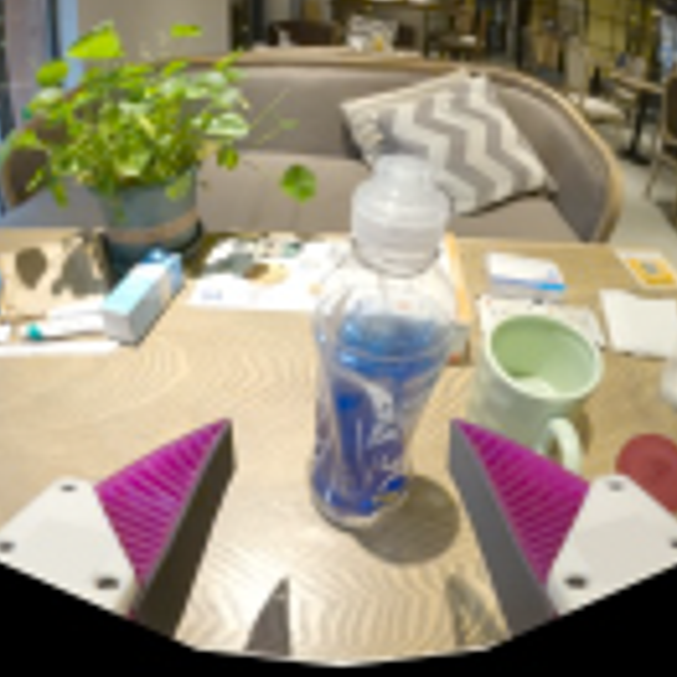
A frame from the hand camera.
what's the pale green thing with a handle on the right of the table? It's a mug.
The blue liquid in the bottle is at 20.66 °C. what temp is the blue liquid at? The blue liquid is at 20.66 °C.
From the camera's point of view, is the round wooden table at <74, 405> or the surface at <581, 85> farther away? Looks like the surface at <581, 85>.
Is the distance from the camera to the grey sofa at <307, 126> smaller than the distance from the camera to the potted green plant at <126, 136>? No
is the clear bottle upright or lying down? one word Upright
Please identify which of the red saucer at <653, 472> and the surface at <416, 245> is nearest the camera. Pretty sure it's the surface at <416, 245>.
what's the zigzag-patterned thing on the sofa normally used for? It's a cushion, used for resting or leaning against comfortably.
